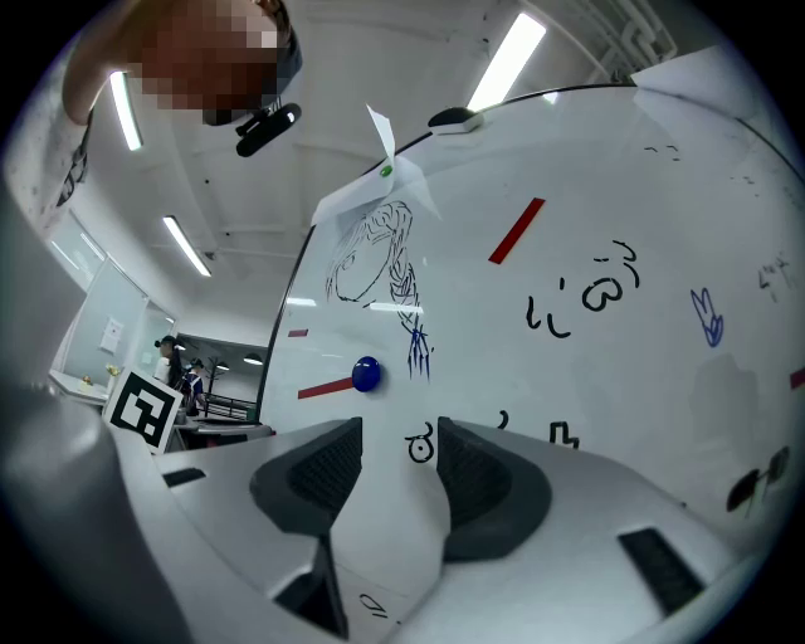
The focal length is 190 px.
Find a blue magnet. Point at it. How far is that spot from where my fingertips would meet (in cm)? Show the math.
Where the fingertips would meet: at (390, 411), depth ≈ 10.7 cm
Blue magnet: at (367, 367), depth ≈ 14.6 cm
Ahead = object depth - fingertip depth = 14.6 - 10.7 = 3.9 cm
Right of the fingertips ≈ -2.0 cm
Down from the fingertips ≈ -1.7 cm
Straight-line distance = √(ahead² + right² + down²) = √(3.9² + (-2.0)² + (-1.7)²) = 4.7 cm
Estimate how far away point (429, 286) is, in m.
0.158
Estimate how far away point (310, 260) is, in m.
0.356
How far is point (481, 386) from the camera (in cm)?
10.6
